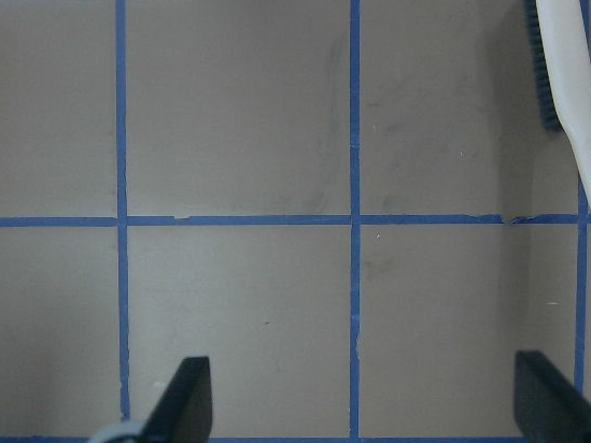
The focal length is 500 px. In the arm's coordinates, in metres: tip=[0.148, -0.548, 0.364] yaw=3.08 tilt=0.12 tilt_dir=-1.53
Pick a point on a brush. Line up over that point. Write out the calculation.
Brush: pixel (565, 90)
Going straight down, the gripper lands at: (340, 248)
Gap right in the image: about 0.214 m
Gap up in the image: about 0.150 m
Image right, in the arm's axes = (cos(yaw), sin(yaw)) = (cos(3.08), sin(3.08)) = (-0.998, 0.062)
Image up, in the arm's axes = (-sin(yaw), cos(yaw)) = (-0.062, -0.998)
Move = gap right * image right + gap up * image up = 0.214 * (-0.998, 0.062) + 0.150 * (-0.062, -0.998) = (-0.223, -0.136) m
New position = tip + move = (0.148, -0.548) + (-0.223, -0.136) = (-0.075, -0.684) m
Length of the move = sqrt((-0.223)^2 + (-0.136)^2) = 0.261 m
Lined up before moving (within 0.02 m)? 0.261 >= 0.02, so no
